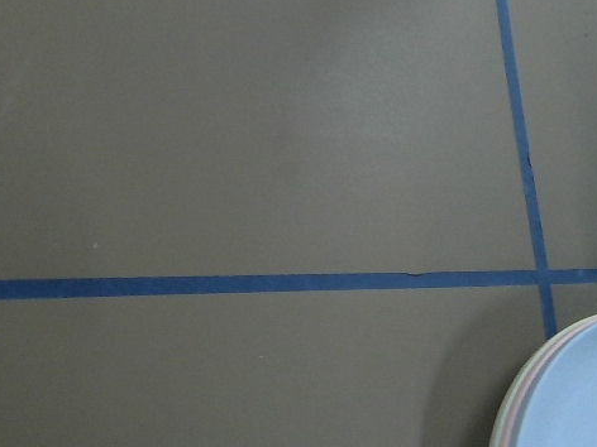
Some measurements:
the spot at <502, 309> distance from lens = 14.7 in.
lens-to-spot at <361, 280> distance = 13.8 in.
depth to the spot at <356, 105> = 14.8 in.
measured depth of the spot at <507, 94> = 16.3 in.
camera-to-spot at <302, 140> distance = 14.2 in.
